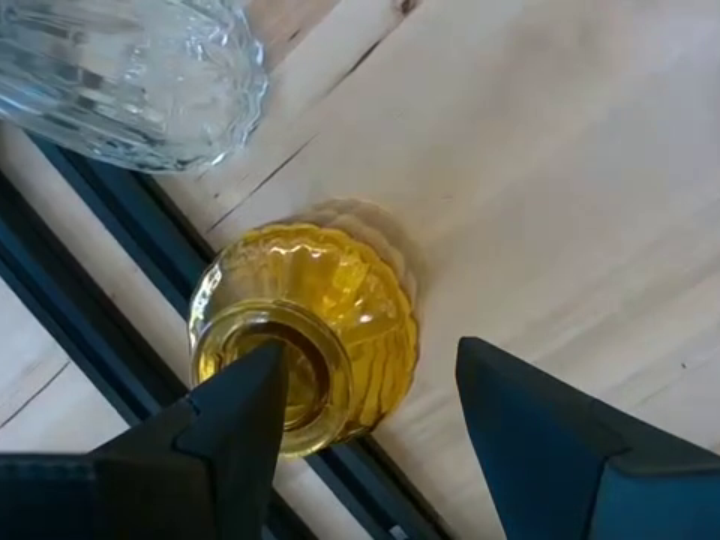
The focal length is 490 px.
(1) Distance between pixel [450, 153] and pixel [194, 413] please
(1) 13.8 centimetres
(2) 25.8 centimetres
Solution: (1)
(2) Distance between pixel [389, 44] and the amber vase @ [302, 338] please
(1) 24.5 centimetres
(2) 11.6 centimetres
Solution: (2)
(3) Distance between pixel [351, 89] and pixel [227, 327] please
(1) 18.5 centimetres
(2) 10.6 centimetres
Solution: (2)
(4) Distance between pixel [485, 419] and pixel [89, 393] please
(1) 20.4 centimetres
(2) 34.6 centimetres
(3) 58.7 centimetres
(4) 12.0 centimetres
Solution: (1)
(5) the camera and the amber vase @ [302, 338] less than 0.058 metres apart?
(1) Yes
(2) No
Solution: (2)
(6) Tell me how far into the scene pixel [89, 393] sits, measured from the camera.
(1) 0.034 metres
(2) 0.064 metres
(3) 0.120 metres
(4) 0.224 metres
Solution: (4)
